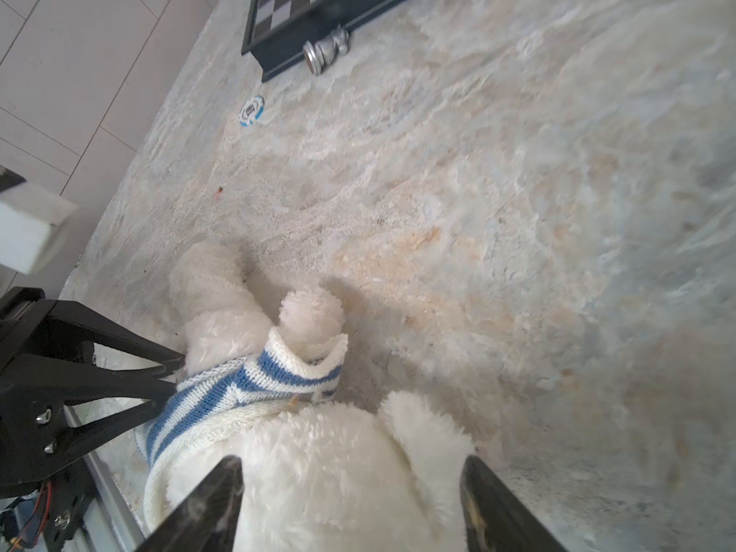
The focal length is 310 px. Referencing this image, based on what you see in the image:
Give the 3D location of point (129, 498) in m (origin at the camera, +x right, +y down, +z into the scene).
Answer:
(-0.230, 0.201, 0.271)

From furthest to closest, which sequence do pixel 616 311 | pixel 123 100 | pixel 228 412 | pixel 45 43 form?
pixel 123 100
pixel 45 43
pixel 616 311
pixel 228 412

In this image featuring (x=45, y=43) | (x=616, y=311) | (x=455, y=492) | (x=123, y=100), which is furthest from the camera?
(x=123, y=100)

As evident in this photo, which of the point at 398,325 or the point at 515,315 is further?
the point at 398,325

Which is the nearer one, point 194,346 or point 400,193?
point 194,346

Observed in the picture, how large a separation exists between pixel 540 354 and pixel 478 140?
0.15 meters

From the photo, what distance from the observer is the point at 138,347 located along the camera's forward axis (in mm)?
184

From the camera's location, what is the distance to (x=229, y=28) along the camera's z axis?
0.52 metres

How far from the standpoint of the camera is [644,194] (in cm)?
19.2

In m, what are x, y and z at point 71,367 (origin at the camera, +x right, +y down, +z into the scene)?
(-0.151, 0.043, 0.145)

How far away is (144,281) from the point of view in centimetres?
38.0

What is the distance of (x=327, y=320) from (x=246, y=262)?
145mm

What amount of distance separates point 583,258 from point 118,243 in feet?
1.84

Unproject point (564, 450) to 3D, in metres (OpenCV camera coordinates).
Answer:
(0.101, 0.084, 0.163)

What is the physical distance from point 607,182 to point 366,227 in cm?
15.8

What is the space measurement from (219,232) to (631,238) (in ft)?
1.17

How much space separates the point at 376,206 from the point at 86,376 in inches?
8.58

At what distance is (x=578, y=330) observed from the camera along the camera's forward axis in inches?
7.08

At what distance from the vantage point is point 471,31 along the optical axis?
0.29 metres

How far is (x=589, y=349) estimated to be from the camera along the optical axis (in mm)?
175

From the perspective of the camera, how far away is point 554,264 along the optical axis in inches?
7.74

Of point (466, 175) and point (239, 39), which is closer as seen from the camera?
point (466, 175)

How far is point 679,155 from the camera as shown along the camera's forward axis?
19.2cm
